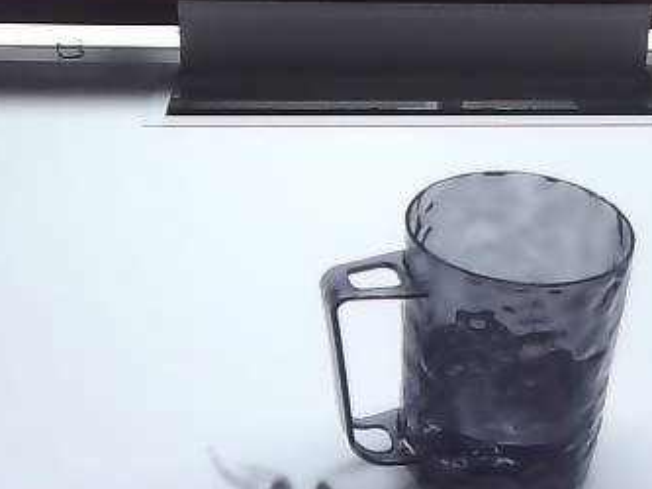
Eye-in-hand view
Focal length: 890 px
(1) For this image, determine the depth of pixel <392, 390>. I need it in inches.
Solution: 14.6
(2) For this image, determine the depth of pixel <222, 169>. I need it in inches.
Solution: 21.3
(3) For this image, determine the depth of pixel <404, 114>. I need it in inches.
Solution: 24.2
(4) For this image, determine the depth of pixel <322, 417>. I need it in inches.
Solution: 14.1
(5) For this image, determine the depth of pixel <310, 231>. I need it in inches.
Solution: 18.8
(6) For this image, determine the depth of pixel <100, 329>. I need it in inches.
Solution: 16.0
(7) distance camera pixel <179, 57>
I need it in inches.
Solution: 27.7
